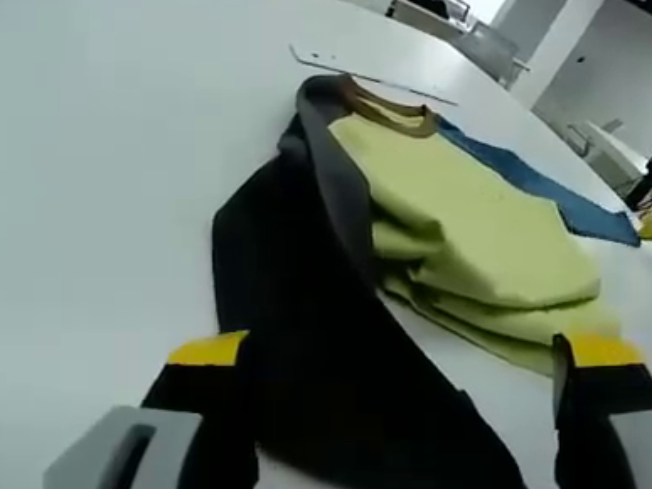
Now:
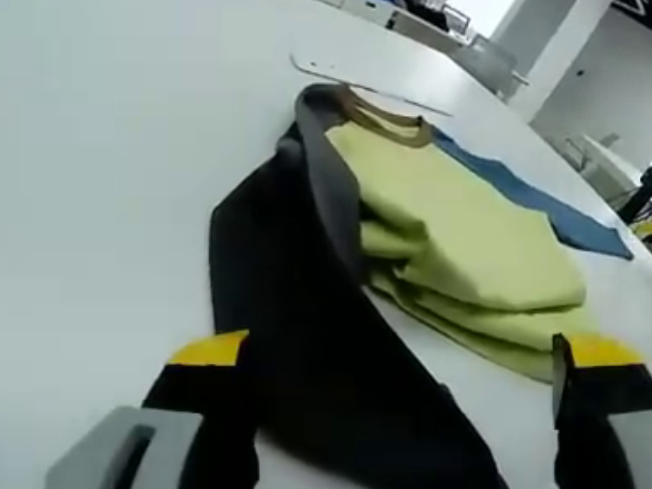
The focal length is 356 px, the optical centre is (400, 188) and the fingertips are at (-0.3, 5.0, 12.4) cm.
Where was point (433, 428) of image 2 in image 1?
[450, 436]
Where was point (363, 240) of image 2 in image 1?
[374, 241]
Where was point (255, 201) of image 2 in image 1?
[257, 201]
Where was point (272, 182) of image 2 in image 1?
[276, 182]
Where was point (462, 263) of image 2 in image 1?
[478, 262]
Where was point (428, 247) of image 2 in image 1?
[445, 247]
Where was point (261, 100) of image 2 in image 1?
[262, 95]
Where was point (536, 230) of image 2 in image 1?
[545, 219]
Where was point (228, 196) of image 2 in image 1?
[230, 198]
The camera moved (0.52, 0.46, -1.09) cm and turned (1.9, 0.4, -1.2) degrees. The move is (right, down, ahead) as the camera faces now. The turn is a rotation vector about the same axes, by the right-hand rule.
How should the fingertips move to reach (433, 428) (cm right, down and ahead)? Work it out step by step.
Same point in image 1: (450, 436)
Lens distortion: too large to triangulate
Depth by eye ~ 12.9 cm
Right of the camera ~ 1.4 cm
Down from the camera ~ 10.4 cm
From the fingertips = (right, down, depth) - fingertips = (1.4, 10.4, 12.9) - (-0.3, 5.0, 12.4) = (1.7, 5.4, 0.5) cm
Between the fingers? no
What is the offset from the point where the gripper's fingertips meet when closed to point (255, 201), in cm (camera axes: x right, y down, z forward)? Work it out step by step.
Same point in image 1: (257, 201)
Lens distortion: too large to triangulate
Depth by eye ~ 18.9 cm
Right of the camera ~ -8.2 cm
Down from the camera ~ 0.7 cm
From the fingertips = (right, down, depth) - fingertips = (-8.2, 0.7, 18.9) - (-0.3, 5.0, 12.4) = (-7.9, -4.3, 6.5) cm
Between the fingers? no
